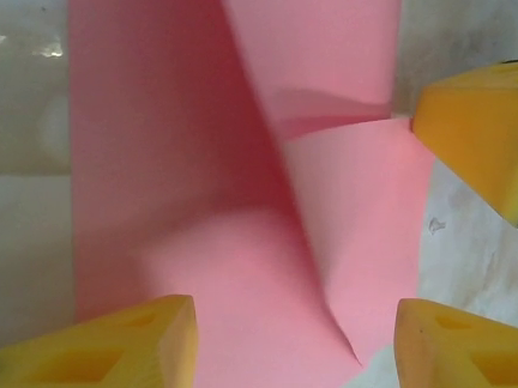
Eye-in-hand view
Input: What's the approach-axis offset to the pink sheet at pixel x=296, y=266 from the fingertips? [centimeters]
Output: 3.3 cm
